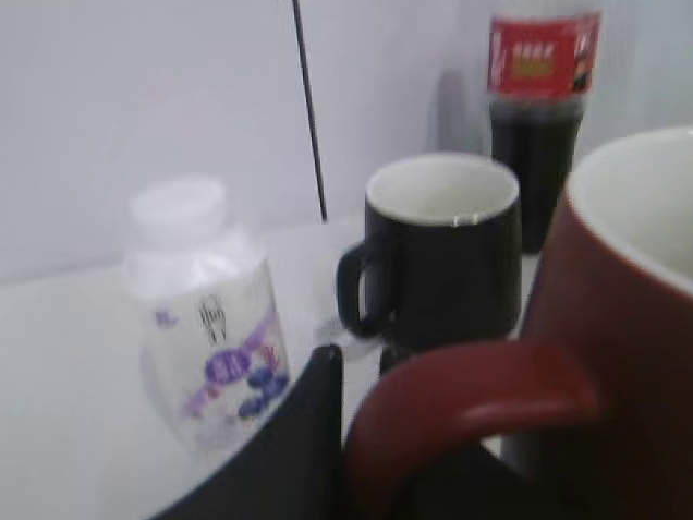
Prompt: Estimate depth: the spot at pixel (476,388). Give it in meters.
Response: 0.069

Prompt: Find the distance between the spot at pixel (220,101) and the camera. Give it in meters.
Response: 0.376

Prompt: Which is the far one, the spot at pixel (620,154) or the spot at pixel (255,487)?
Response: spot at pixel (620,154)

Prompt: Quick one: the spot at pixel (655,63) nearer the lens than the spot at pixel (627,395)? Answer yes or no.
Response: No

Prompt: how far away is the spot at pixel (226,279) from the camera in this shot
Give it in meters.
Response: 0.216

